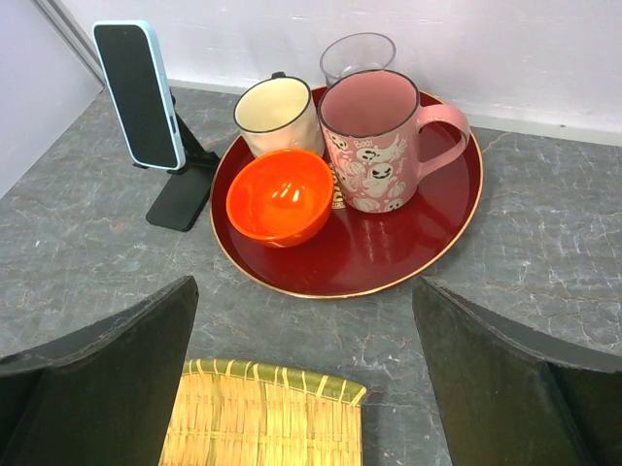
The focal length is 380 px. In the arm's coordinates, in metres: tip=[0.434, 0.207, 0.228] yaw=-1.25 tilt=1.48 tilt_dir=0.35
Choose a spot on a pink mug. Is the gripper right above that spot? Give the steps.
Pink mug: pixel (372, 114)
Spot straight below the gripper: (359, 389)
Offset right in the image ≈ 0.039 m
Offset up in the image ≈ 0.221 m
Image right, in the arm's axes = (cos(yaw), sin(yaw)) = (cos(-1.25), sin(-1.25)) = (0.315, -0.949)
Image up, in the arm's axes = (-sin(yaw), cos(yaw)) = (0.949, 0.315)
Move = offset right * image right + offset up * image up = 0.039 * (0.315, -0.949) + 0.221 * (0.949, 0.315) = (0.222, 0.033) m
New position = tip + move = (0.434, 0.207) + (0.222, 0.033) = (0.656, 0.240) m
Distance to move = sqrt(0.222^2 + 0.033^2) = 0.224 m
Lined up (within 0.02 m)? 0.224 >= 0.02, so no
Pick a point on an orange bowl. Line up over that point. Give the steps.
Orange bowl: pixel (279, 198)
Spot straight below the gripper: (359, 389)
Offset right in the image ≈ -0.069 m
Offset up in the image ≈ 0.196 m
Image right, in the arm's axes = (cos(yaw), sin(yaw)) = (cos(-1.25), sin(-1.25)) = (0.315, -0.949)
Image up, in the arm's axes = (-sin(yaw), cos(yaw)) = (0.949, 0.315)
Move = offset right * image right + offset up * image up = -0.069 * (0.315, -0.949) + 0.196 * (0.949, 0.315) = (0.164, 0.127) m
New position = tip + move = (0.434, 0.207) + (0.164, 0.127) = (0.598, 0.334) m
Distance to move = sqrt(0.164^2 + 0.127^2) = 0.207 m
Lined up to begin with (within 0.02 m)? 0.207 >= 0.02, so no
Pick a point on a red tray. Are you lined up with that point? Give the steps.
Red tray: pixel (363, 252)
Spot straight below the gripper: (359, 389)
Offset right in the image ≈ 0.012 m
Offset up in the image ≈ 0.135 m
Image right, in the arm's axes = (cos(yaw), sin(yaw)) = (cos(-1.25), sin(-1.25)) = (0.315, -0.949)
Image up, in the arm's axes = (-sin(yaw), cos(yaw)) = (0.949, 0.315)
Move = offset right * image right + offset up * image up = 0.012 * (0.315, -0.949) + 0.135 * (0.949, 0.315) = (0.132, 0.031) m
New position = tip + move = (0.434, 0.207) + (0.132, 0.031) = (0.566, 0.238) m
Distance to move = sqrt(0.132^2 + 0.031^2) = 0.136 m
Lined up (within 0.02 m)? 0.136 >= 0.02, so no
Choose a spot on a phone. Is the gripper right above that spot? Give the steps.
Phone: pixel (128, 49)
Spot straight below the gripper: (359, 389)
Offset right in the image ≈ -0.182 m
Offset up in the image ≈ 0.287 m
Image right, in the arm's axes = (cos(yaw), sin(yaw)) = (cos(-1.25), sin(-1.25)) = (0.315, -0.949)
Image up, in the arm's axes = (-sin(yaw), cos(yaw)) = (0.949, 0.315)
Move = offset right * image right + offset up * image up = -0.182 * (0.315, -0.949) + 0.287 * (0.949, 0.315) = (0.215, 0.263) m
New position = tip + move = (0.434, 0.207) + (0.215, 0.263) = (0.649, 0.470) m
Distance to move = sqrt(0.215^2 + 0.263^2) = 0.340 m
Lined up (within 0.02 m)? 0.340 >= 0.02, so no
